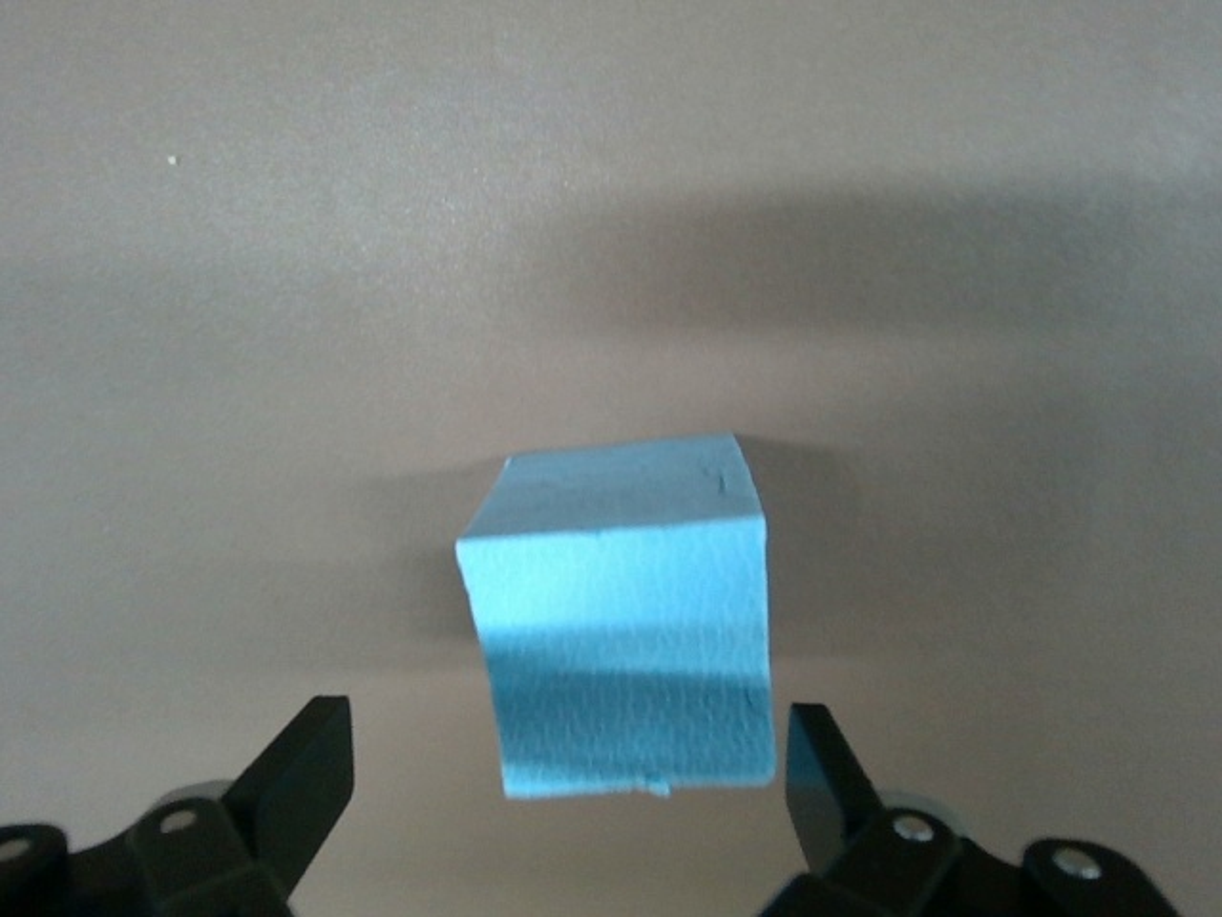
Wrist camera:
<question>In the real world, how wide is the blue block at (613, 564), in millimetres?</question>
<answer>53 millimetres</answer>
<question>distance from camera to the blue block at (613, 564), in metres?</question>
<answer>0.135 metres</answer>
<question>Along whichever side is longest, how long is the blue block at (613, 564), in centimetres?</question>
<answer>7.7 centimetres</answer>
